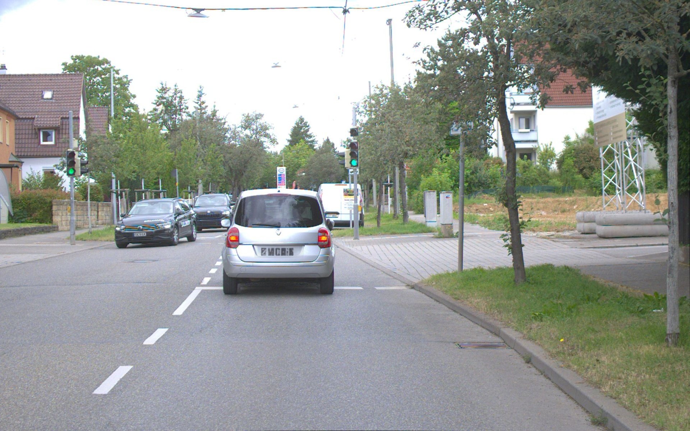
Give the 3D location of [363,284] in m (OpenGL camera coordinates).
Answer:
(0.35, -1.22, -20.48)

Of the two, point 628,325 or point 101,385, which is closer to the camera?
point 101,385

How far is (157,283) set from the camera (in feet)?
65.8

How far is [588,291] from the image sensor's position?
15.2m

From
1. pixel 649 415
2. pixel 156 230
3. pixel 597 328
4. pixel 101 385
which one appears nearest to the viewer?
pixel 649 415

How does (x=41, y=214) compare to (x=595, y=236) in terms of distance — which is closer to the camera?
(x=595, y=236)

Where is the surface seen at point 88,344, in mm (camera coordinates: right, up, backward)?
(-2549, -1324, -12332)

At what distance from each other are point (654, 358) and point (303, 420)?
128 inches

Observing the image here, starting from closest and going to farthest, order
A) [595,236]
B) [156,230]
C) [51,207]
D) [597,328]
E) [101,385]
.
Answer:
1. [101,385]
2. [597,328]
3. [595,236]
4. [156,230]
5. [51,207]

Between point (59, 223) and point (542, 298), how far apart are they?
126ft

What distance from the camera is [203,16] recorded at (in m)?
30.4

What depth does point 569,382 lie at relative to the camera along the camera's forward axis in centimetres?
958

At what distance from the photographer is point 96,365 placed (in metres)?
10.9

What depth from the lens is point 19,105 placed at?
7907 centimetres

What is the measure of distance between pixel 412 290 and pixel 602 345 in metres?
8.49

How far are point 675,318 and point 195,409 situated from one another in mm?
5607

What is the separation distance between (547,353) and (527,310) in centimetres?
299

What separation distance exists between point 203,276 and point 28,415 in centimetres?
1367

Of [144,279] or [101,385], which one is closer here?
[101,385]

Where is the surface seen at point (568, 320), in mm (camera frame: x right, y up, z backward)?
(2255, -1081, -12288)

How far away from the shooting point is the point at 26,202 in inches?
2088

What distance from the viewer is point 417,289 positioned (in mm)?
19489

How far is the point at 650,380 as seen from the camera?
906 cm
